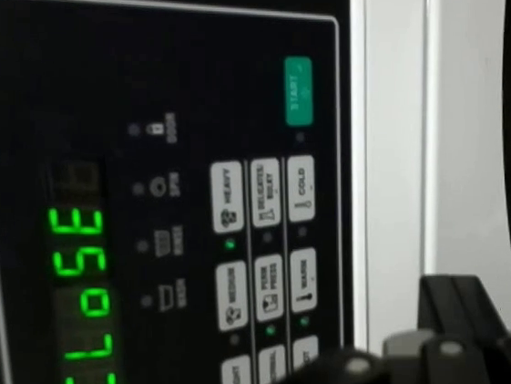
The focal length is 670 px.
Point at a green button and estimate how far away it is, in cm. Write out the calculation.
Location: (299, 67)
Edge pixels: (297, 56), (300, 125)
Apparent size = sqrt((300 - 297)^2 + (125 - 56)^2) = 69 px
True size: about 2.4 cm
Distance = focal length * true size / apparent size = 670 * 2.4 / 69 = 23.3 cm
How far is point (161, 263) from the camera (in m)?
0.211
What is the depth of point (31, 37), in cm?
17.7
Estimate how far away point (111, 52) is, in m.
0.191
